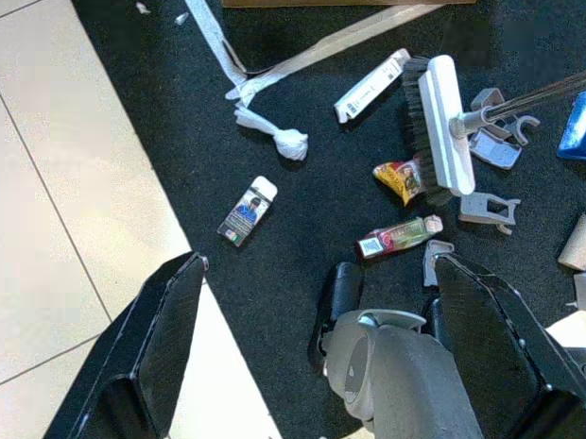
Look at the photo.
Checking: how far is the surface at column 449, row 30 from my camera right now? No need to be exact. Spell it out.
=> Seventy centimetres
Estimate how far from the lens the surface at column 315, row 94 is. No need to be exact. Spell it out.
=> Sixty-eight centimetres
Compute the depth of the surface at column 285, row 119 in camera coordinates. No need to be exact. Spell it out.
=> Sixty-eight centimetres
